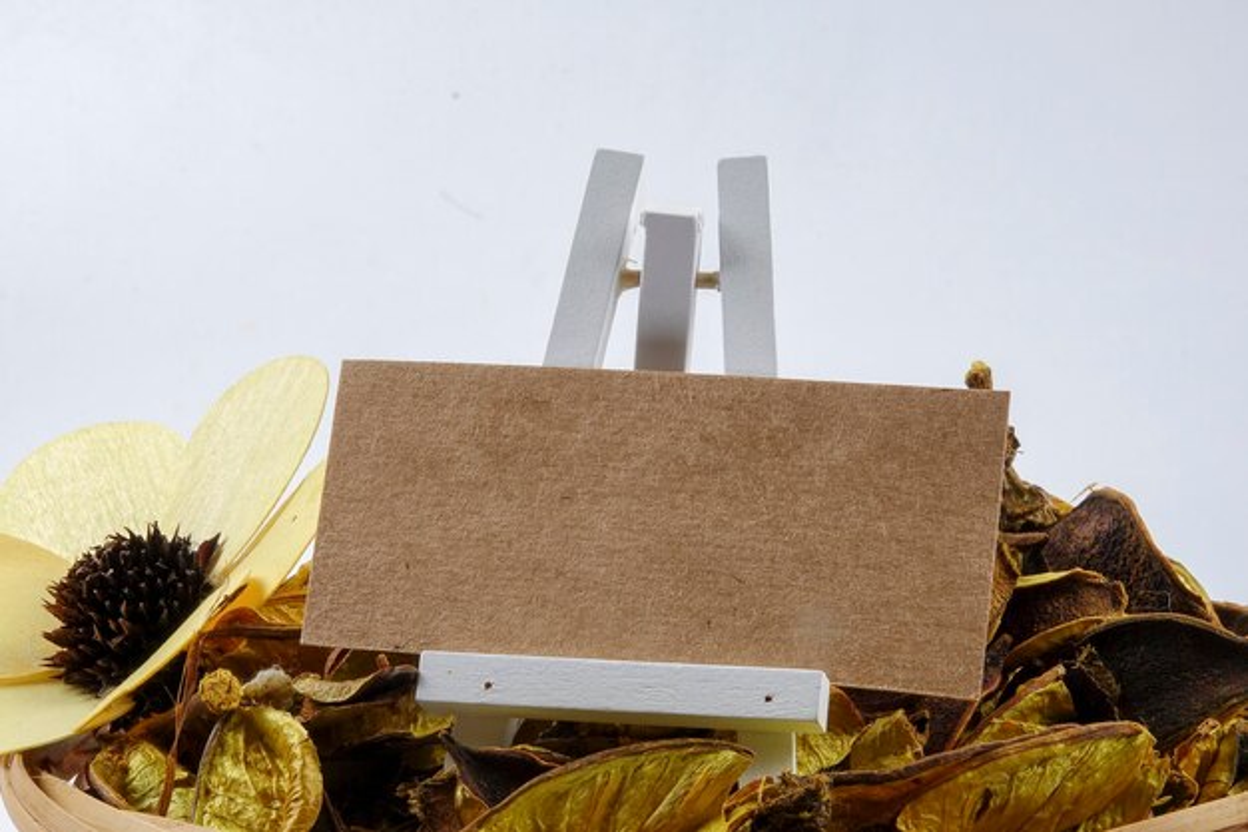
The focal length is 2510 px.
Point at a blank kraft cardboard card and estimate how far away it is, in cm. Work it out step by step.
Position in the image: (664, 517)
Endpoints: (323, 505), (993, 535)
Apparent size = √((993 - 323)² + (535 - 505)²) = 671 px
Actual size ≈ 8.3 cm
Depth = focal length · actual size / apparent size = 2510 · 8.3 / 671 = 31.0 cm
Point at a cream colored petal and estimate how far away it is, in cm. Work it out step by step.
Position in the image: (240, 579)
Endpoints: (84, 727), (323, 465)
Apparent size = √((323 - 84)² + (727 - 465)²) = 355 px
Actual size ≈ 4.8 cm
Depth = focal length · actual size / apparent size = 2510 · 4.8 / 355 = 33.9 cm
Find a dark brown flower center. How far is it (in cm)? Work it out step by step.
Position in the image: (124, 603)
Endpoints: (56, 669), (216, 537)
Apparent size = √((216 - 56)² + (669 - 537)²) = 207 px
Actual size ≈ 2.8 cm
Depth = focal length · actual size / apparent size = 2510 · 2.8 / 207 = 34.0 cm
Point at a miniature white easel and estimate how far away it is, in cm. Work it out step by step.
Position in the image: (656, 348)
Endpoints: (621, 719), (722, 162)
Apparent size = √((722 - 621)² + (719 - 162)²) = 566 px
Actual size ≈ 7.5 cm
Depth = focal length · actual size / apparent size = 2510 · 7.5 / 566 = 33.3 cm
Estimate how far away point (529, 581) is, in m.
0.311
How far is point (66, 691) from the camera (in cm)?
34.2
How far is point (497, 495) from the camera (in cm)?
31.3
